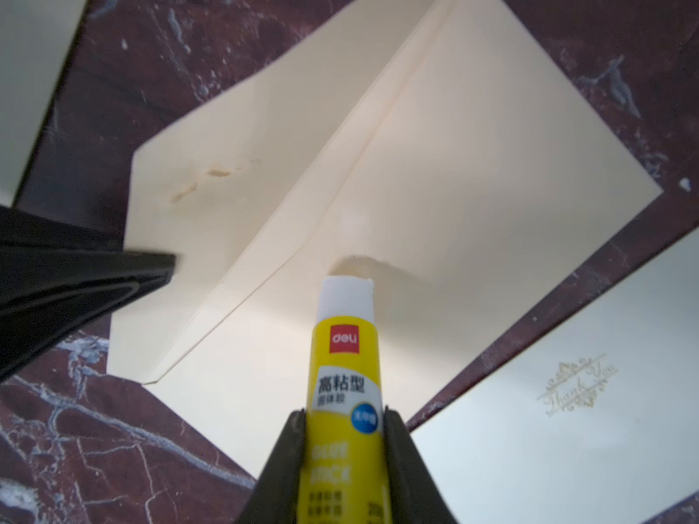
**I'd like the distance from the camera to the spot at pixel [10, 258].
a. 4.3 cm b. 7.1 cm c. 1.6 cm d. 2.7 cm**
b. 7.1 cm

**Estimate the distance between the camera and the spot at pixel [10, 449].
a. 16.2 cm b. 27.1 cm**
a. 16.2 cm

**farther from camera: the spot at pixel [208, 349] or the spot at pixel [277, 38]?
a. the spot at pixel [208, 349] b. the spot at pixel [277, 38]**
a. the spot at pixel [208, 349]

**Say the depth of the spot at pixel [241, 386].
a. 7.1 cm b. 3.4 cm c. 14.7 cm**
c. 14.7 cm

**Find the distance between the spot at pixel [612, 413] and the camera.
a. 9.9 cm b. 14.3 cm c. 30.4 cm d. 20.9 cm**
b. 14.3 cm

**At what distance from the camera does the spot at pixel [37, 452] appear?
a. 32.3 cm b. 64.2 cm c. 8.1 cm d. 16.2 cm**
d. 16.2 cm

